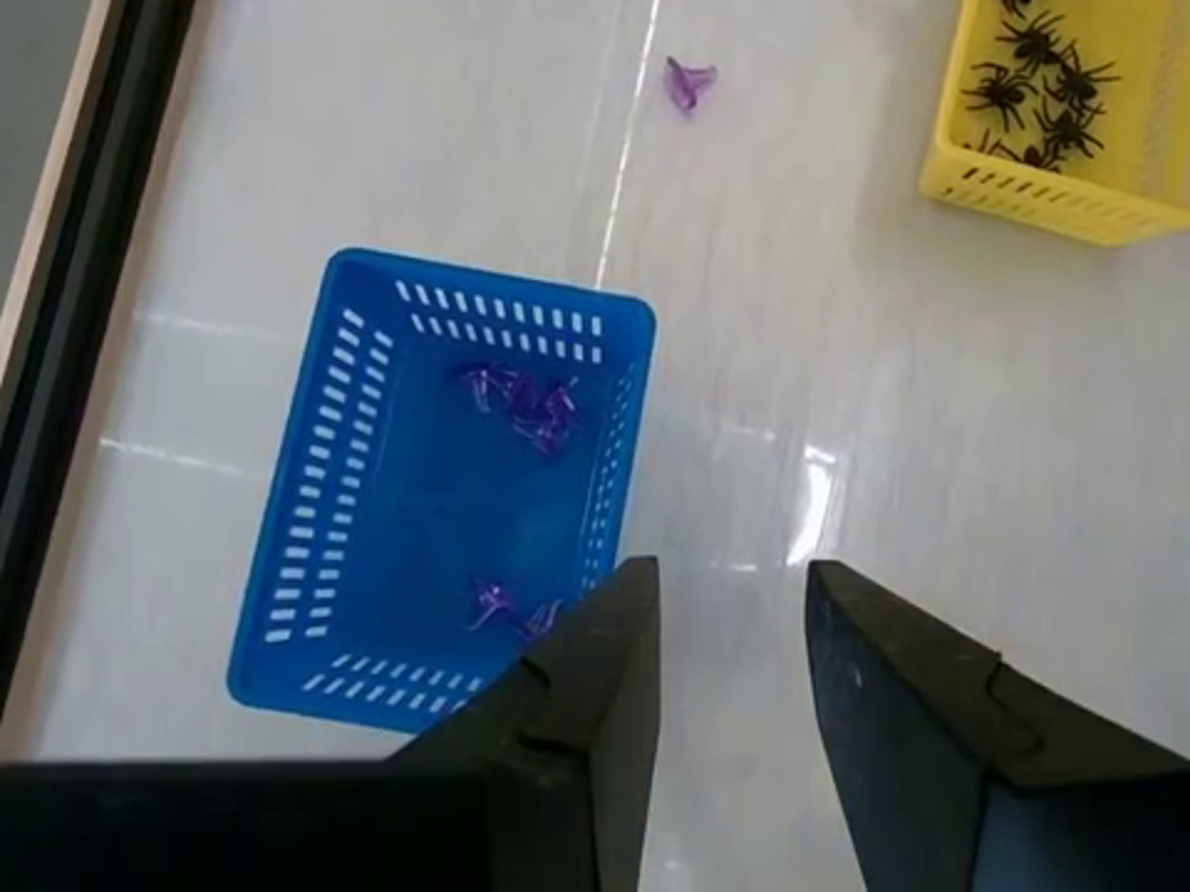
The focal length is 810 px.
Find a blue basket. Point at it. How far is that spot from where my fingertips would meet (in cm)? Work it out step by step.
Where the fingertips would meet: pixel (738, 594), depth ≈ 11.0 cm
Blue basket: pixel (422, 506), depth ≈ 31.3 cm
Ahead = object depth − fingertip depth = 31.3 − 11.0 = 20.3 cm
Right of the fingertips ≈ -10.4 cm
Down from the fingertips ≈ 0.2 cm
Straight-line distance = √(ahead² + right² + down²) = √(20.3² + (-10.4)² + 0.2²) = 22.8 cm
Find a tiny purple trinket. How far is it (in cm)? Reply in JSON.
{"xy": [687, 83], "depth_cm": 34.4}
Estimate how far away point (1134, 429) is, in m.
0.34
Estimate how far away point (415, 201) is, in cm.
33.4
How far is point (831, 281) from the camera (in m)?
0.34
